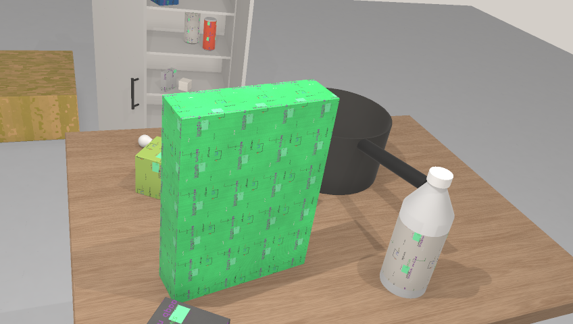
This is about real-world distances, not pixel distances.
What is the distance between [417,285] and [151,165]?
16.82 inches

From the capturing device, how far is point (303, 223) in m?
0.689

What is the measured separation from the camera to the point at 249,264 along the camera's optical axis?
67.6cm

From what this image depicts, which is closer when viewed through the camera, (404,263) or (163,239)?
(163,239)

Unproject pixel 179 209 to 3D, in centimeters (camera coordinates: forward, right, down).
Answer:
(56.4, -11.7, 5.2)

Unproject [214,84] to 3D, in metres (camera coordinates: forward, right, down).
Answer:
(2.379, -0.332, -0.357)

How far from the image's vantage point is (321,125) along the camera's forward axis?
61.1cm

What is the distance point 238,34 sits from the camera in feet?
6.661

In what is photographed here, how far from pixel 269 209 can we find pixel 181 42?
5.825 feet

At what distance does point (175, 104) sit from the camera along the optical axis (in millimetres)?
529

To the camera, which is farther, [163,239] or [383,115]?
[383,115]

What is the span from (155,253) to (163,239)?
9.3 cm

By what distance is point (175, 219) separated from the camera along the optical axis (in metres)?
0.578

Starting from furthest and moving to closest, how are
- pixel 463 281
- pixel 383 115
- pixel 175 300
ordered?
1. pixel 383 115
2. pixel 463 281
3. pixel 175 300

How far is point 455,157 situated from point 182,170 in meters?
0.712

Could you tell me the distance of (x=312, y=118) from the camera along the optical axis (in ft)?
1.957

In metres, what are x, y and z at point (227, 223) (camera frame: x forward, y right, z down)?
(0.614, -0.070, 0.073)

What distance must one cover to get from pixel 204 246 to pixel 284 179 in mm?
125

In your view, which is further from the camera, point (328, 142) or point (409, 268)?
point (409, 268)

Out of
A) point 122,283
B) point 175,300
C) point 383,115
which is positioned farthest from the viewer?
point 383,115

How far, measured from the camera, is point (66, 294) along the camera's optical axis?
1.716 meters

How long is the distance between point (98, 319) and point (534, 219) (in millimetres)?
2370

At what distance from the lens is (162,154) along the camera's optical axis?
0.579 m
